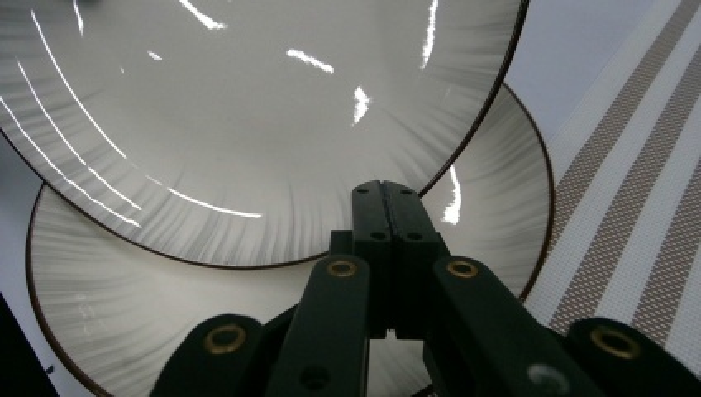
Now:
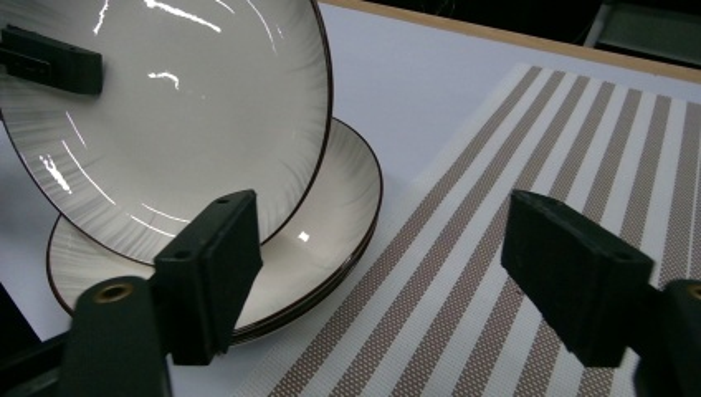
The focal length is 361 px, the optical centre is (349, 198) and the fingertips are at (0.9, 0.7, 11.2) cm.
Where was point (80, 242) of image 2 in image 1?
[75, 220]
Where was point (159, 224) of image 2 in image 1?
[188, 189]
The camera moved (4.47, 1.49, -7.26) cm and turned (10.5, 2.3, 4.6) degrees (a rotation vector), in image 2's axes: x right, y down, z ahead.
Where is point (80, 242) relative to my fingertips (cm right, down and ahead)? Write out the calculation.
Same point in image 1: (75, 220)
Lens distortion: small
With the camera's turn undone = (75, 220) rotated by (-10.5, -2.3, -4.6) degrees = (47, 314)
Disparity in y = 314 - 242 = 72 px
Pixels from centre = 314 - 198 = 116 px
Depth = (focal length * move down - pixels from centre * move ahead) / disparity = (361 * 1.49 - 116 * (-7.26)) / 72 = (537.89 - (-842.16)) / 72 = 1380.05 / 72 = 19.2 cm
Right of the camera: about -14.5 cm
Down from the camera: about 2.4 cm
Offset = (right, down, depth) - fingertips = (-14.5, 2.4, 19.2) - (0.9, 0.7, 11.2) = (-15.4, 1.7, 8.0) cm
Between the fingers? no
